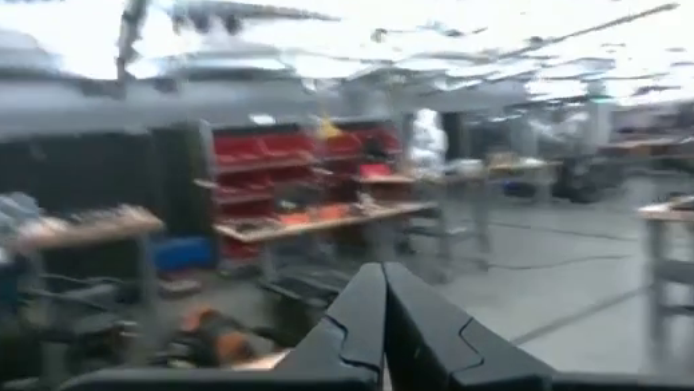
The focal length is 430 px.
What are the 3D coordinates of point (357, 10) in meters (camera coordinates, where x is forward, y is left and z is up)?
(4.491, -0.109, 1.910)

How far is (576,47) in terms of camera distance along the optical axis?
490.7cm

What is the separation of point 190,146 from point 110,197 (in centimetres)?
91.5

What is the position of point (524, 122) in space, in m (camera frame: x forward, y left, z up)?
(5.523, -2.257, 0.922)

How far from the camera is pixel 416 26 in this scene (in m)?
4.76

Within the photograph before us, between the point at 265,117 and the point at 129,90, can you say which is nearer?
the point at 129,90

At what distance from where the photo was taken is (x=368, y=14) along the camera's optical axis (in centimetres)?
455.1

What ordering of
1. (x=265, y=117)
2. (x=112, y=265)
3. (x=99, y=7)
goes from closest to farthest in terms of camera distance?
(x=112, y=265), (x=99, y=7), (x=265, y=117)

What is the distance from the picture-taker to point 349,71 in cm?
505.1

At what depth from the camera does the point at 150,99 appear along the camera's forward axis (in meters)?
4.39

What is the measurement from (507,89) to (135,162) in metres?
4.38

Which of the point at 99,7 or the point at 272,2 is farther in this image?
the point at 272,2

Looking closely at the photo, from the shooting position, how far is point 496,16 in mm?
4682

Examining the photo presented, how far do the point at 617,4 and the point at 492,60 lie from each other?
1.32 m

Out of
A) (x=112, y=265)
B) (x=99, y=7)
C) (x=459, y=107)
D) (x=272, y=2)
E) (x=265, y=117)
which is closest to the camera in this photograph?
(x=112, y=265)

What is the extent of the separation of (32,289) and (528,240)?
4.78 meters

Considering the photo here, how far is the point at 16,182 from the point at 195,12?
89.85 inches

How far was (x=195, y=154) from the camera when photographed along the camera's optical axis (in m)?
4.48

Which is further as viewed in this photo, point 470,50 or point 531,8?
point 470,50

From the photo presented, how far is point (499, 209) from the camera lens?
633.8 centimetres

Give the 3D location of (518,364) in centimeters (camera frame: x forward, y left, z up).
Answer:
(5.8, -2.3, -2.3)

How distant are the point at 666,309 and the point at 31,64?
5.24 m

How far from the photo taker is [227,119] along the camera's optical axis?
4706 mm
